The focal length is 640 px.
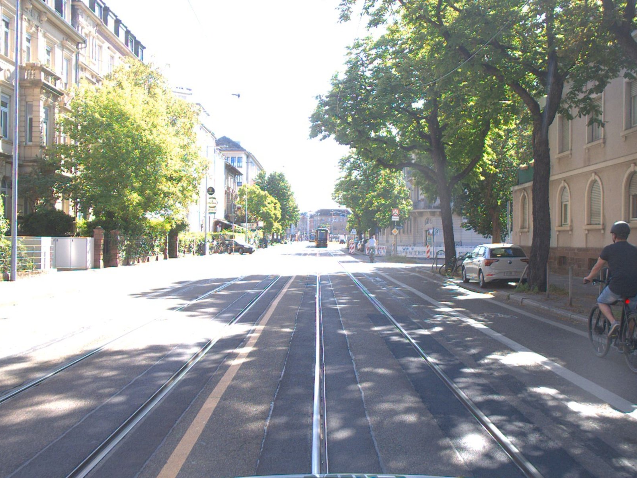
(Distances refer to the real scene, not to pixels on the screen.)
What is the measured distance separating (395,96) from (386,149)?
4.32 meters

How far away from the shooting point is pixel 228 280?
23.4m

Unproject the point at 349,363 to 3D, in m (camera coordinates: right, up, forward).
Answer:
(0.39, -1.48, 8.04)

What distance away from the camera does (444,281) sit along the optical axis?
25.6 m

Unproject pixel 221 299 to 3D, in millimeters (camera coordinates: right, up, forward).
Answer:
(-2420, -1436, 15977)

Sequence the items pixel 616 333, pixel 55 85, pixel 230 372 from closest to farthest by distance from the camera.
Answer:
pixel 230 372, pixel 616 333, pixel 55 85

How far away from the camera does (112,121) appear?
31165 millimetres

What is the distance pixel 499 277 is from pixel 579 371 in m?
14.1

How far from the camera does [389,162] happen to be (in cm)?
3344

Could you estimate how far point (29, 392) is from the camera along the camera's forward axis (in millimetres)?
6409

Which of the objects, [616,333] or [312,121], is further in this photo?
[312,121]

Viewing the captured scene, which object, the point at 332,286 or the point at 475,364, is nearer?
the point at 475,364

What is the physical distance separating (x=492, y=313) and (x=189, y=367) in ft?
27.7

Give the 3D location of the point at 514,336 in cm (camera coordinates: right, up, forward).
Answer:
(326, -155, 1070)

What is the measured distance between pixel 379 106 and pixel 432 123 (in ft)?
13.0

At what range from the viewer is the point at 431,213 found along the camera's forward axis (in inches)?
2583

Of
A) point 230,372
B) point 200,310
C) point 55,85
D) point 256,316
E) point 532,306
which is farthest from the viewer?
point 55,85

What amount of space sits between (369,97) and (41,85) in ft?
56.5

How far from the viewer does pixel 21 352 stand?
338 inches

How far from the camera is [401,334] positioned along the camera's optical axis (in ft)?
34.8

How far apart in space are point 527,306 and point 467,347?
7156 millimetres

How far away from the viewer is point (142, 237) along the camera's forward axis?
35.6 meters

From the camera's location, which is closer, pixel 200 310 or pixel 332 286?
pixel 200 310
